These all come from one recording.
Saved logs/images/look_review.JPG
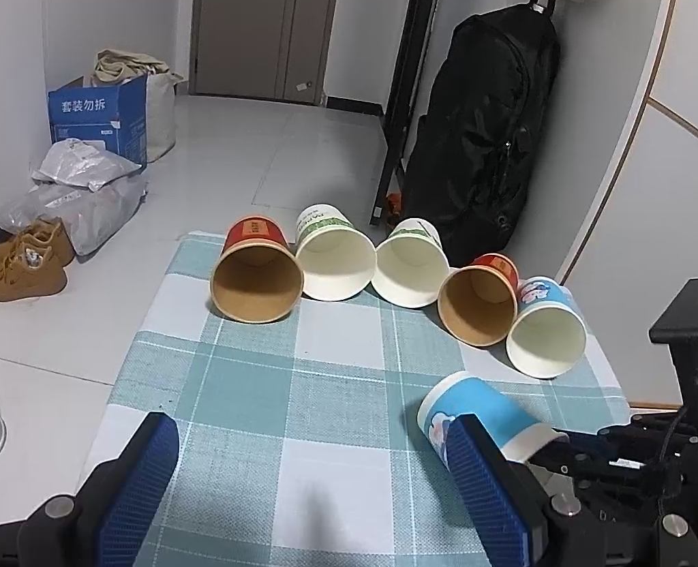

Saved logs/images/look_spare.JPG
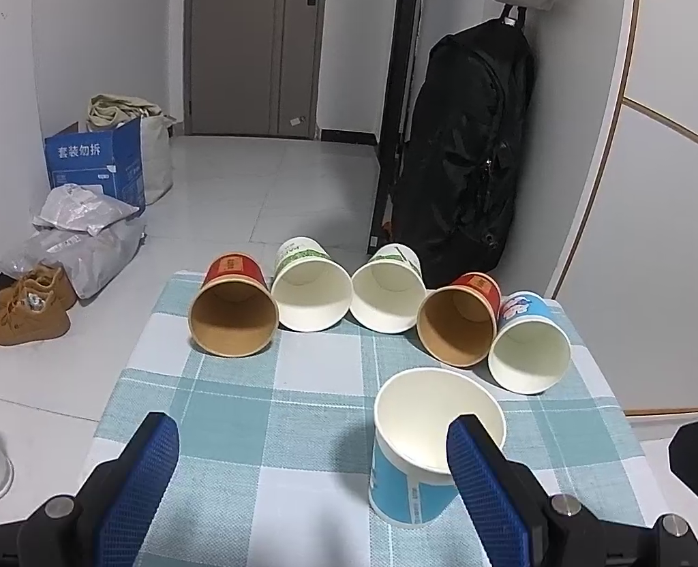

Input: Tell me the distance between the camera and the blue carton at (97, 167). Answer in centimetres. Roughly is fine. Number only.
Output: 118
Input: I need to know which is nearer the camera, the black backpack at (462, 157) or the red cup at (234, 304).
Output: red cup
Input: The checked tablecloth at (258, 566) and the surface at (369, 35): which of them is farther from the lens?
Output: surface at (369, 35)
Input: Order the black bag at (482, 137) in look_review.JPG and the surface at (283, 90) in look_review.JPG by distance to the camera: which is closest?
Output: black bag at (482, 137) in look_review.JPG
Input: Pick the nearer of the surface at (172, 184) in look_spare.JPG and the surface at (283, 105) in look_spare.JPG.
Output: surface at (172, 184) in look_spare.JPG
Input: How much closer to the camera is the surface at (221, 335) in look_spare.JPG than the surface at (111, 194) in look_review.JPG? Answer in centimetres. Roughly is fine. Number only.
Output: 71
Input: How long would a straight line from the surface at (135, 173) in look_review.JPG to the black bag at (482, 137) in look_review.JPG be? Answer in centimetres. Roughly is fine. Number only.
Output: 111
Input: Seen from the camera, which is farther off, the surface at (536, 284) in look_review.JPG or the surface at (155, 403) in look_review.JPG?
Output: surface at (536, 284) in look_review.JPG
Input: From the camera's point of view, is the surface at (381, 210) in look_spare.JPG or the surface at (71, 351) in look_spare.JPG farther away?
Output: surface at (381, 210) in look_spare.JPG
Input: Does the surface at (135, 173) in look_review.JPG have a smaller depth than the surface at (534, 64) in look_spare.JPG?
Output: no
